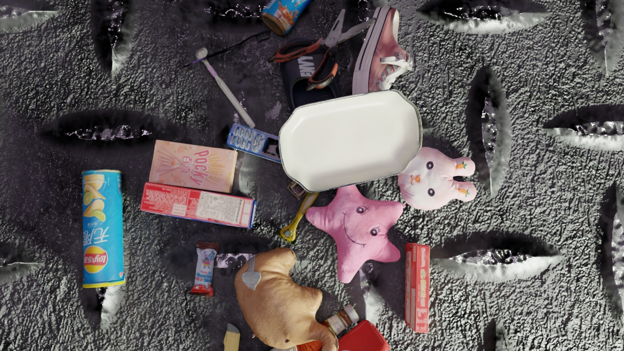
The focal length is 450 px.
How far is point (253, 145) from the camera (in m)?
0.860
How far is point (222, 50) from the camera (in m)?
0.878
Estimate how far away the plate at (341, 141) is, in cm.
80.7
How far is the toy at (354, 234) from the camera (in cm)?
83.3
